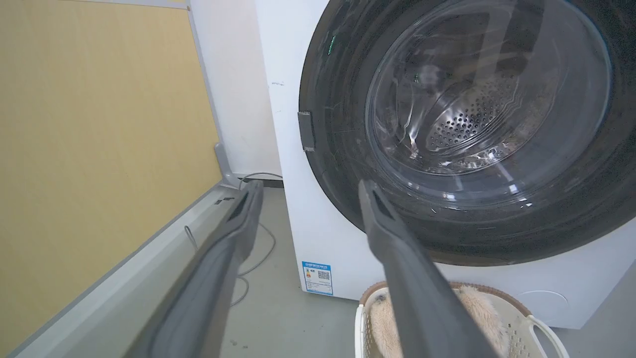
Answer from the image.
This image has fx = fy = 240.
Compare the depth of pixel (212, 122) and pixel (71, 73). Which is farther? pixel (212, 122)
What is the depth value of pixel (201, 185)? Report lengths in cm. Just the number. 102.3
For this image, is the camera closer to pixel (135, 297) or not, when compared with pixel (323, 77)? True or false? False
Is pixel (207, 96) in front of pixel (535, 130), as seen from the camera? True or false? False
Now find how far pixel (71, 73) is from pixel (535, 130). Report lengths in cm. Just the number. 97.5
